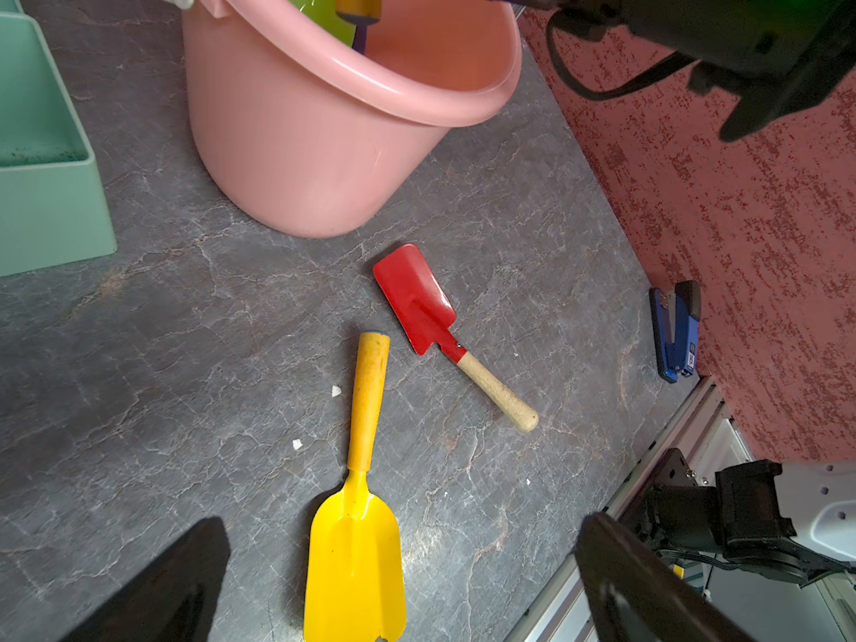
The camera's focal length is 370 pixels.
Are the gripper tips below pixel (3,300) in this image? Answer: yes
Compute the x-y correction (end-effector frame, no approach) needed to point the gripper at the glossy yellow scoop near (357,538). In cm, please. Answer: left: 3.3, down: 16.3
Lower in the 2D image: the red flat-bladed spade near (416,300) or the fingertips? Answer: the fingertips
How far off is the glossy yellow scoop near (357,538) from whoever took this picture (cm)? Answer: 26.9
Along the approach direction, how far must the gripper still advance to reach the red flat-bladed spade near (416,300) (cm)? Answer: 27.7
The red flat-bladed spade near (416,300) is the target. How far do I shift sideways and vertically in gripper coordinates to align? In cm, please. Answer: right: 1.5, down: 5.8
